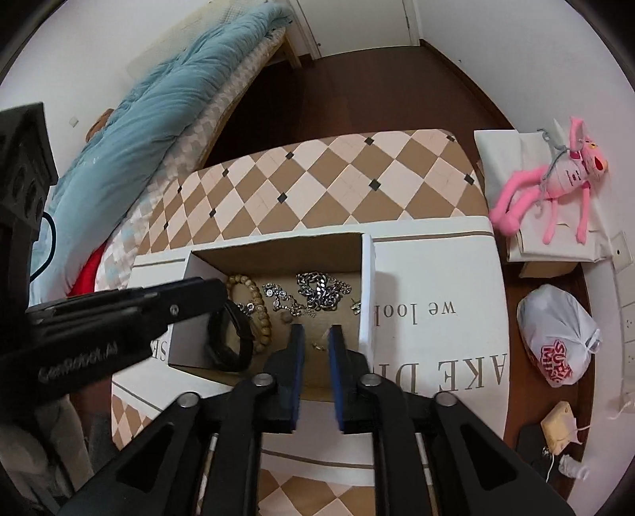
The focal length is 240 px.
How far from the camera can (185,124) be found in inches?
19.26

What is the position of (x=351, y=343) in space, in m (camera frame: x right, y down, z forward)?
(0.033, 0.067, 0.216)

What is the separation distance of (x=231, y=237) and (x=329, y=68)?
177.0 cm

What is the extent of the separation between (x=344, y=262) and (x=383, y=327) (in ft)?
0.231

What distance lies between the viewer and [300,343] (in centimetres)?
10.9

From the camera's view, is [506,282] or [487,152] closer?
[487,152]

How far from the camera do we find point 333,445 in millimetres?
183

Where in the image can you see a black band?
(232,337)

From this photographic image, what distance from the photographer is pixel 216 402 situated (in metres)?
0.072

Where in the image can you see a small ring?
(317,346)

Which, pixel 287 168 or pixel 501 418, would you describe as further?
pixel 287 168

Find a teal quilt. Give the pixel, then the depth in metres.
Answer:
(151,119), 0.395 metres

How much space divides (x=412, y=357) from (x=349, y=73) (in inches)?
68.57

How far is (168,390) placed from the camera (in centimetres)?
25.5

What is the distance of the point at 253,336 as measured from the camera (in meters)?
0.233

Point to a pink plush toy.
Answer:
[556, 183]

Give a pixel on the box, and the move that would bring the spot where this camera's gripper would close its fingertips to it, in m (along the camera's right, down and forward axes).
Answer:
(436, 277), offset (0.114, -0.029, 0.085)

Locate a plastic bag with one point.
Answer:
(556, 337)

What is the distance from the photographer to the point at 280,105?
1259 millimetres

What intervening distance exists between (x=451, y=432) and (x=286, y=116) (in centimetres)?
146.7

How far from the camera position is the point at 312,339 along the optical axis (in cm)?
22.8

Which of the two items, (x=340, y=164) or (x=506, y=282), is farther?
(x=506, y=282)

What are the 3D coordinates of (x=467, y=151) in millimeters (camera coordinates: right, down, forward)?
(610, -476, 763)
